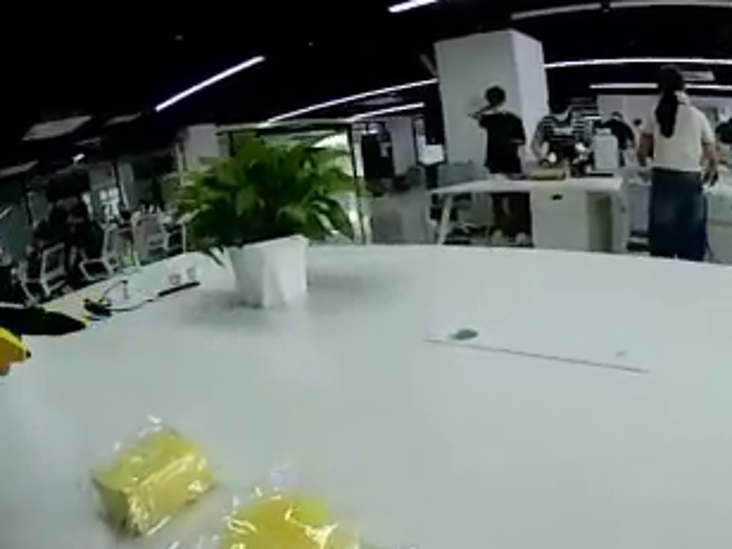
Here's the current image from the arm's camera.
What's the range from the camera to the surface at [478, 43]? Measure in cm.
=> 549.8
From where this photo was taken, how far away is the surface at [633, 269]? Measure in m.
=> 0.971
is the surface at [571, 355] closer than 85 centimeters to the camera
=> Yes
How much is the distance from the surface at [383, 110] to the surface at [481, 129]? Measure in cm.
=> 140.0
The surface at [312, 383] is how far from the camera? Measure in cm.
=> 59.4
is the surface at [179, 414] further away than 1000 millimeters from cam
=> No
